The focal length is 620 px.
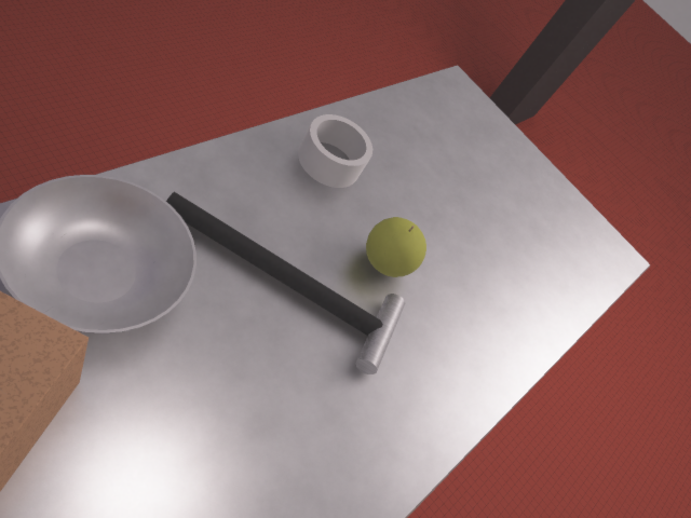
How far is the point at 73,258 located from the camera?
2.142ft

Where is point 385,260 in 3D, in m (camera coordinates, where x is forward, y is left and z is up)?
(0.779, -0.051, -0.002)

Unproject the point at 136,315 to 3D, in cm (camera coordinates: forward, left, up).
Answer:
(63.3, 21.4, -5.8)

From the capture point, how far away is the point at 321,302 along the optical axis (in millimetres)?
737

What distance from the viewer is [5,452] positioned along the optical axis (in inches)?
18.05

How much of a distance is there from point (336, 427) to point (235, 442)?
0.372 feet

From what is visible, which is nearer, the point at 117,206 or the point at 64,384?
the point at 64,384

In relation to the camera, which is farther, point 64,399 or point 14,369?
point 64,399

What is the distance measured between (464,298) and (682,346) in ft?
6.058

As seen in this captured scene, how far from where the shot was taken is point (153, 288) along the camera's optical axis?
2.180 feet

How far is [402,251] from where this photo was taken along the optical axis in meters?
0.773

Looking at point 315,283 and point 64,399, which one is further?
point 315,283

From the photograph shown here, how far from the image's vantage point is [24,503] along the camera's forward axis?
1.696 feet

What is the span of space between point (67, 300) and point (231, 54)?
5.753 feet

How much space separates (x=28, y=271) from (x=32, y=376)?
17.1 centimetres

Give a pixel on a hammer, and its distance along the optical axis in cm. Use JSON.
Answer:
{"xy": [301, 283], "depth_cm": 73.3}

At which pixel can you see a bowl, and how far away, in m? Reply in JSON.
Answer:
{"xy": [96, 253], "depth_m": 0.667}

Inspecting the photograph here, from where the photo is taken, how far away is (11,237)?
24.03 inches

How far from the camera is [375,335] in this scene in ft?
2.405
